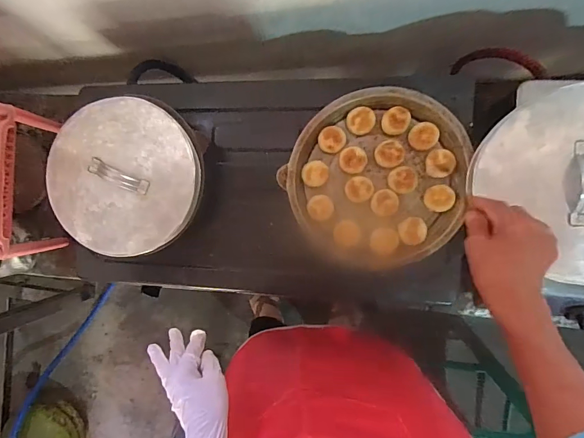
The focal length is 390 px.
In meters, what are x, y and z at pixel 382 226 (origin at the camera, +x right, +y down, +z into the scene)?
(0.136, 0.012, 0.629)

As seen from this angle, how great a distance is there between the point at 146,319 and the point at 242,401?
0.75 metres

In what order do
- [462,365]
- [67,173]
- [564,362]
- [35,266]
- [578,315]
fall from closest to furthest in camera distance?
[564,362] < [67,173] < [578,315] < [35,266] < [462,365]

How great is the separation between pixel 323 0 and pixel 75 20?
0.45 metres

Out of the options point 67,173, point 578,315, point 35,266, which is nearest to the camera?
point 67,173

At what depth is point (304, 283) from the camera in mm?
1198

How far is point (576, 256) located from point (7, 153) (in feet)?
2.98

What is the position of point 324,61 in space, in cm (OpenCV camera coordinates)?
(7.5, -40.0, 101.5)

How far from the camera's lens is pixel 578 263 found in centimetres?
57.0

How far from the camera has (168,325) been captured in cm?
126.0

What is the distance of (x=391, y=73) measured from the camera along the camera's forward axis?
1.03 meters

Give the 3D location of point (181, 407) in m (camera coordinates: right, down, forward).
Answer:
(-0.130, 0.222, 0.430)

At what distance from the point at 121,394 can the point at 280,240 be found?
2.441ft

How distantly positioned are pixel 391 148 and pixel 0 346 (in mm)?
1265

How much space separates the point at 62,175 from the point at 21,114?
171mm

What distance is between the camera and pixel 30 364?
3.830ft

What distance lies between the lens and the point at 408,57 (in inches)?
39.57

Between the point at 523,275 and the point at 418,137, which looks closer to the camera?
the point at 523,275

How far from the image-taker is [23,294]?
107.9 centimetres

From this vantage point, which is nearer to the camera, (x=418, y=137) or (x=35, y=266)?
(x=418, y=137)

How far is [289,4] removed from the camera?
0.69 meters

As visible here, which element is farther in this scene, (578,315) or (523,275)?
(578,315)

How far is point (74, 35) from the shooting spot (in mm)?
715
